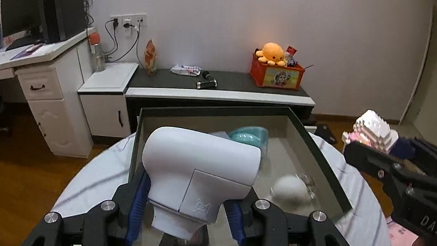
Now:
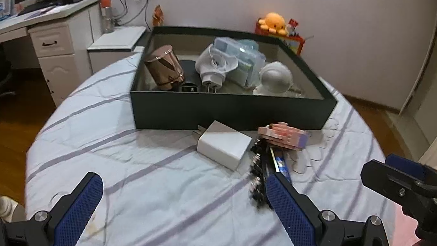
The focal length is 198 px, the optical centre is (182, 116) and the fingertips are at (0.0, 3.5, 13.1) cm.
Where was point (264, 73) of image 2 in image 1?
[277, 191]
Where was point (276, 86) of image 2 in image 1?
[289, 204]
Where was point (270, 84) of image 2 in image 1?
[282, 204]
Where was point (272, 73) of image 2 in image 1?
[285, 193]
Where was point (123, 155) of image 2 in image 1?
out of view
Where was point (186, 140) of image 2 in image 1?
out of view
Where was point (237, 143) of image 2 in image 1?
out of view
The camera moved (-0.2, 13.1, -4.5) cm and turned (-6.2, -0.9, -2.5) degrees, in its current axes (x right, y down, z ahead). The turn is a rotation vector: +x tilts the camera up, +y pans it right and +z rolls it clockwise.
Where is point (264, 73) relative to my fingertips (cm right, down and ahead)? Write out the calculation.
In image 1: (277, 191)
Lens distortion: too large to triangulate
Depth by eye ≈ 25.0 cm
Right of the camera ≈ 11.1 cm
Down from the camera ≈ -5.9 cm
From the fingertips = (right, down, depth) − fingertips = (11.1, -5.9, 25.0) − (0.0, 3.5, 13.1) = (11.1, -9.4, 11.9) cm
Between the fingers? no
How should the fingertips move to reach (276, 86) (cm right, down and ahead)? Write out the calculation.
In image 1: (289, 204)
Lens distortion: too large to triangulate
Depth by eye ≈ 24.6 cm
Right of the camera ≈ 12.8 cm
Down from the camera ≈ -4.2 cm
From the fingertips = (right, down, depth) − fingertips = (12.8, -4.2, 24.6) − (0.0, 3.5, 13.1) = (12.8, -7.7, 11.5) cm
Between the fingers? no
